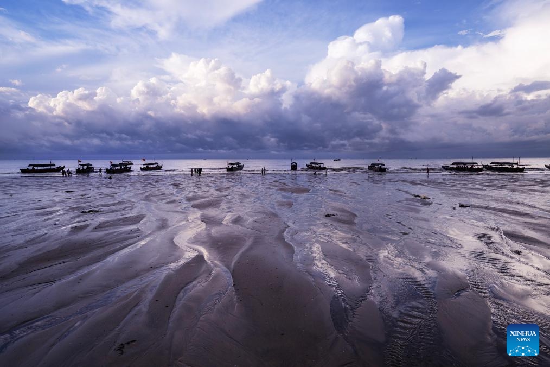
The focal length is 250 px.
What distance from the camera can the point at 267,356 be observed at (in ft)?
16.5

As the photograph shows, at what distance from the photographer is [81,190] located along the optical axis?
114 ft

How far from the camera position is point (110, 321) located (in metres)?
6.10

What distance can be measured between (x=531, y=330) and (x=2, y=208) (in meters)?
33.2

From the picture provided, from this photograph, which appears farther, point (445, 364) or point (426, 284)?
point (426, 284)

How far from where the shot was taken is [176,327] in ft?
19.3

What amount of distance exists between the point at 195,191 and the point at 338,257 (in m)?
27.1

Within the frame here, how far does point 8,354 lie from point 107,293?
250 centimetres

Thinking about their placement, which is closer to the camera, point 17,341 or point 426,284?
point 17,341

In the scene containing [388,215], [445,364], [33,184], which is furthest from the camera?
[33,184]

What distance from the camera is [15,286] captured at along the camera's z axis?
795 centimetres

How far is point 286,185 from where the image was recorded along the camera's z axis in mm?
41938

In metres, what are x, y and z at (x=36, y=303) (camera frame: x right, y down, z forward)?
(-6.65, 3.33, 7.00)

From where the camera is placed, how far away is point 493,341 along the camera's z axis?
5570 mm

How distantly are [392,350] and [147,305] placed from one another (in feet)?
20.1

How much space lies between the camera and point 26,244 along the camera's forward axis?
472 inches

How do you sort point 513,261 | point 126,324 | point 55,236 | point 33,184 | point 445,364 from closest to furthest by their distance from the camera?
1. point 445,364
2. point 126,324
3. point 513,261
4. point 55,236
5. point 33,184

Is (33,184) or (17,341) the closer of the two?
(17,341)

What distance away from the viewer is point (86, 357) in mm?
4914

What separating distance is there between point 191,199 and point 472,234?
24.0 meters

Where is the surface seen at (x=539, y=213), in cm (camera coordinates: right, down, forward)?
(2057, 230, 1953)

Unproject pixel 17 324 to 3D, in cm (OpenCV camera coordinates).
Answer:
(-623, 340, 606)

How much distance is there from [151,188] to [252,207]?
24.0 m
